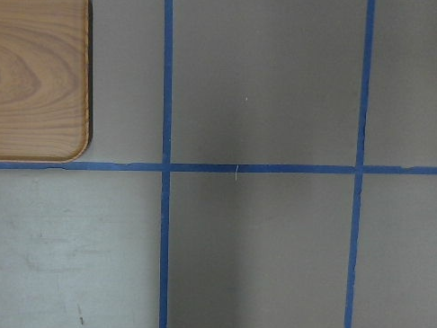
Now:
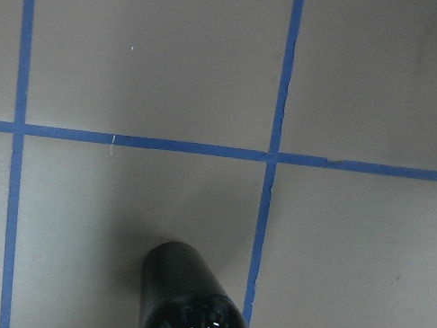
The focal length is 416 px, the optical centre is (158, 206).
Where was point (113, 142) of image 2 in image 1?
[237, 170]
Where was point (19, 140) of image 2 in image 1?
[167, 176]
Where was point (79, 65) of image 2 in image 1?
[208, 116]
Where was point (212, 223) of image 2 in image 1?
[317, 225]
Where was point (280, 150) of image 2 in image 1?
[364, 163]
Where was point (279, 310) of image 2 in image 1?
[375, 289]
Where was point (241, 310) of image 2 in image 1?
[345, 292]
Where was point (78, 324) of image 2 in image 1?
[219, 315]
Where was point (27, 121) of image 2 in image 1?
[172, 161]
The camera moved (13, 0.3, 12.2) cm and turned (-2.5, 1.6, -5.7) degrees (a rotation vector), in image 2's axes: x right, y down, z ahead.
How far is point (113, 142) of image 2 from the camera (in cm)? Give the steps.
Match in image 1: (237, 170)
Lens distortion: small
With the camera's turn undone = (237, 170) rotated by (2.5, -1.6, 5.7) degrees = (229, 159)
Parallax in x = 229 - 113 = 116 px
Pixels from centre = 229 - 158 = 71 px
Depth = (focal length * move right - pixels from centre * move ahead) / parallax = (416 * 13 - 71 * 12.2) / 116 = (5408 - 866.2) / 116 = 4541.8 / 116 = 39.2 cm
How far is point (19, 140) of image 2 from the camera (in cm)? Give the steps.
Match in image 1: (167, 176)
Lens distortion: small
With the camera's turn undone = (167, 176) rotated by (2.5, -1.6, 5.7) degrees = (159, 158)
Parallax in x = 159 - 19 = 140 px
Pixels from centre = 159 - 158 = 1 px
Depth = (focal length * move right - pixels from centre * move ahead) / parallax = (416 * 13 - 1 * 12.2) / 140 = (5408 - 12.2) / 140 = 5395.8 / 140 = 38.5 cm
